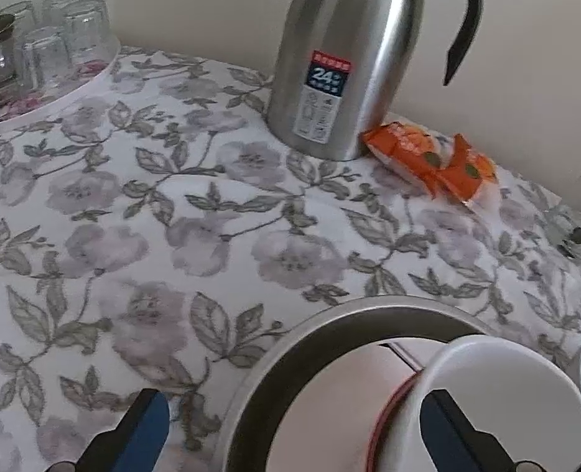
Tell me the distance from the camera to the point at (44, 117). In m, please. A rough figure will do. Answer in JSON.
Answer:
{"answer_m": 0.38}
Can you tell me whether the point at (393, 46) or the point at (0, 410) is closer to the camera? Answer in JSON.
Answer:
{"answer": "point at (0, 410)"}
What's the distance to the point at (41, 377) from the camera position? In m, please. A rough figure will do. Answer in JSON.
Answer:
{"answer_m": 0.22}
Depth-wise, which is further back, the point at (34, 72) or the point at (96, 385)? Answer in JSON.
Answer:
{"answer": "point at (34, 72)"}
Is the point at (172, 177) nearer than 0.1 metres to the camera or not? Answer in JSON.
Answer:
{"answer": false}
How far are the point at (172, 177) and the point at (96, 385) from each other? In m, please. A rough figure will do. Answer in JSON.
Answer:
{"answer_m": 0.20}
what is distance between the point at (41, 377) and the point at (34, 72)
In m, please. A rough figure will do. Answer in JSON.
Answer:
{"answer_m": 0.35}
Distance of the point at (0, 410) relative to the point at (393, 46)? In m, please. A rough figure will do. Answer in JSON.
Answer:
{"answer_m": 0.43}
